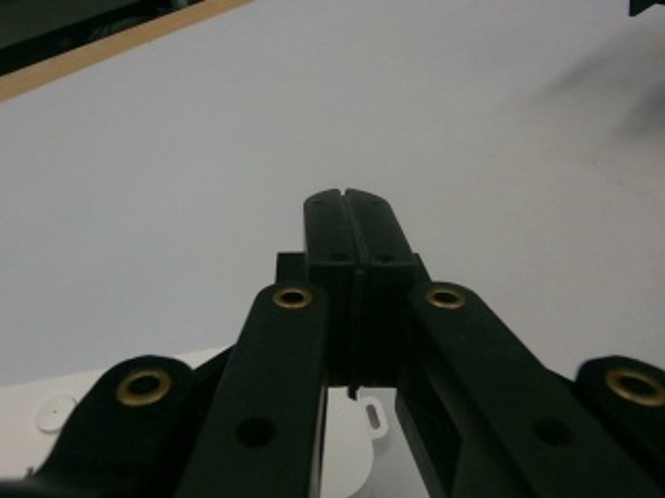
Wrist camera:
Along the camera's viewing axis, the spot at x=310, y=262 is 8 cm out.
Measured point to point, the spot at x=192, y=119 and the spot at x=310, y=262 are 33 cm apart.
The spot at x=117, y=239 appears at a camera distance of 28 cm.
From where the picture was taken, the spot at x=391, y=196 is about 30 cm away.
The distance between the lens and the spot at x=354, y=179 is 31 cm.
